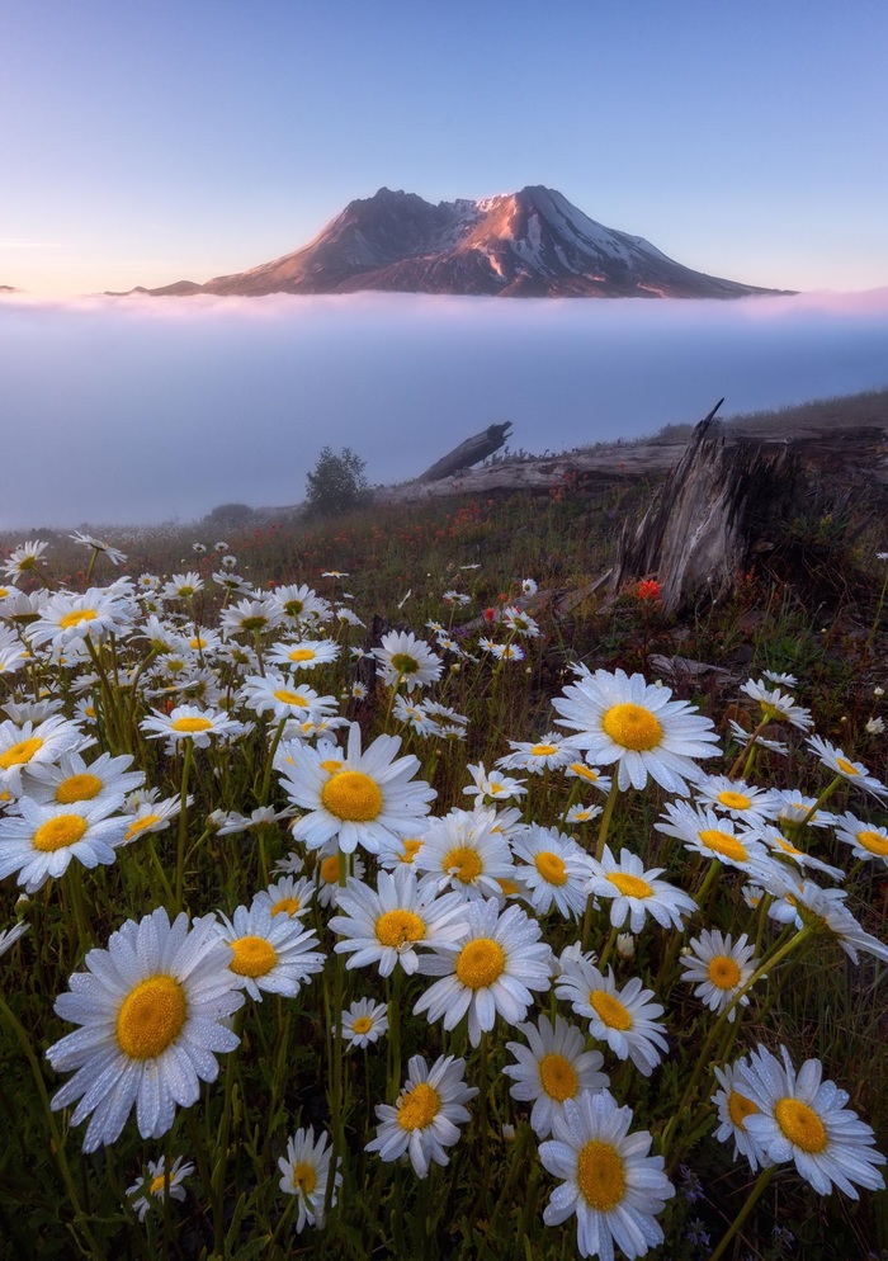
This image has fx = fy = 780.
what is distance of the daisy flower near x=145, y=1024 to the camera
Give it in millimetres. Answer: Around 182 mm.
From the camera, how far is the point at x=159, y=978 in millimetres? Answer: Around 187 mm.
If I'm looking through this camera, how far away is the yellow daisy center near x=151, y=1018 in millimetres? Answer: Around 182 mm.
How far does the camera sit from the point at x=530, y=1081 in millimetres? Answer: Around 210 mm.
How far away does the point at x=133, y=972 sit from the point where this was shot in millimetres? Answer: Around 188 mm.
